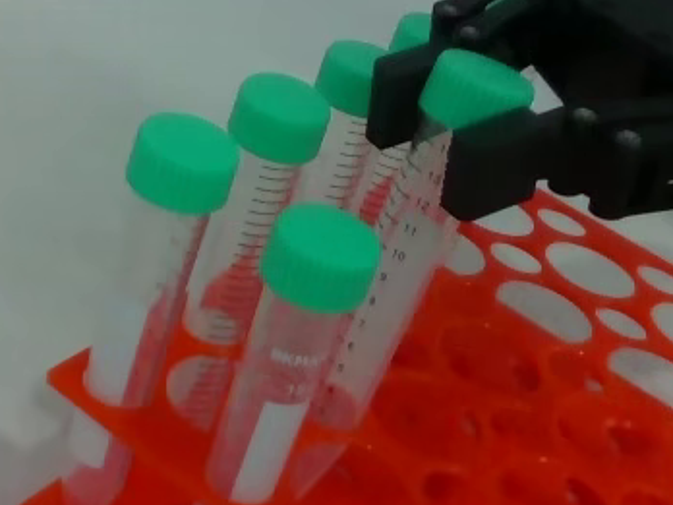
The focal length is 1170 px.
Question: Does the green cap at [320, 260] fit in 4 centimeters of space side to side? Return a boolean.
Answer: True

